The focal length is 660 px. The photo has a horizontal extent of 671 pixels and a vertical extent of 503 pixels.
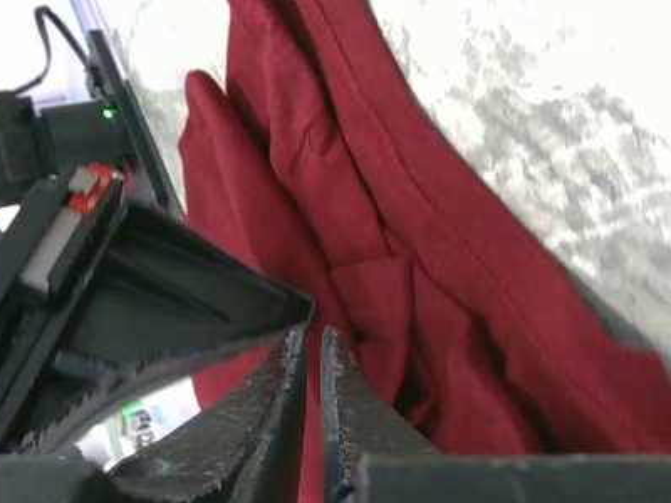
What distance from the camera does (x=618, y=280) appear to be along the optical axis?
151 mm

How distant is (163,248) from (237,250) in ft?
0.29

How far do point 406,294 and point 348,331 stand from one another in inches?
1.64

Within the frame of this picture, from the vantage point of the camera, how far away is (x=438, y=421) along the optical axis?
0.21m

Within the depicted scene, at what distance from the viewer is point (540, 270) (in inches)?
6.61

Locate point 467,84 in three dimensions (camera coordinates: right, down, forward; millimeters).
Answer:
(36, -46, 181)

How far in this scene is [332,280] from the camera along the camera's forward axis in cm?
25.7

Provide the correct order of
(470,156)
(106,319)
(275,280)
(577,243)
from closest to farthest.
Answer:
(577,243)
(470,156)
(106,319)
(275,280)

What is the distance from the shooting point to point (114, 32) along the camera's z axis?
0.55 metres

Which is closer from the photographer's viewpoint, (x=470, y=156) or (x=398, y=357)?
(x=470, y=156)

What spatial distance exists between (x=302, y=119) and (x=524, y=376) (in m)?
0.12

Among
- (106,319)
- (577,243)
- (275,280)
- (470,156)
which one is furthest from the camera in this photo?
(275,280)

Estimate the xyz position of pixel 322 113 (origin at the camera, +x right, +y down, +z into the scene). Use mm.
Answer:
(-5, -50, 238)

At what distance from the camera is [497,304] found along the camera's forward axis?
185mm

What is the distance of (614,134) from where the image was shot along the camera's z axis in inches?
5.63

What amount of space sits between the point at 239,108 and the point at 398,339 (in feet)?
0.49

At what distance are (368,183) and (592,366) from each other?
103mm

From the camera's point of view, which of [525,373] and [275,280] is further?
[275,280]

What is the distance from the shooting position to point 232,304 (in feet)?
0.78

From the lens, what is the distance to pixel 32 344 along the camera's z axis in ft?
0.62

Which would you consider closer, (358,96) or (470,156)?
(470,156)

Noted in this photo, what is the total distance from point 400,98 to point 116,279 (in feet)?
0.36

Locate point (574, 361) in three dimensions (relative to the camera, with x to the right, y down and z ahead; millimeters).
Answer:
(58, 27, 159)
